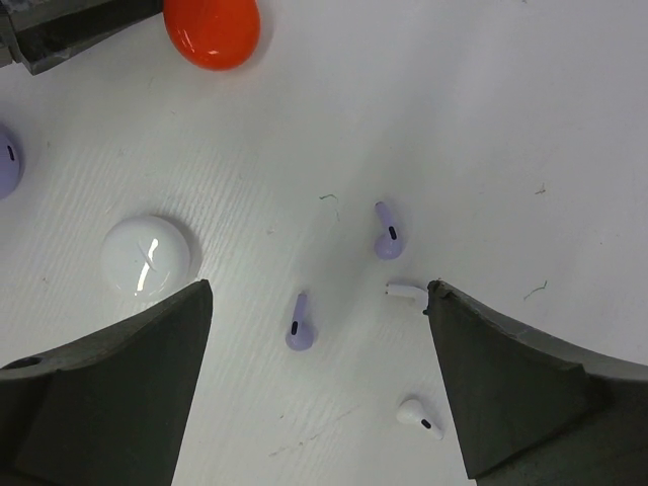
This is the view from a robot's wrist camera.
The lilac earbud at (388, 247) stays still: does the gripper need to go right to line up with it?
Yes
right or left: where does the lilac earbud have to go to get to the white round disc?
Left
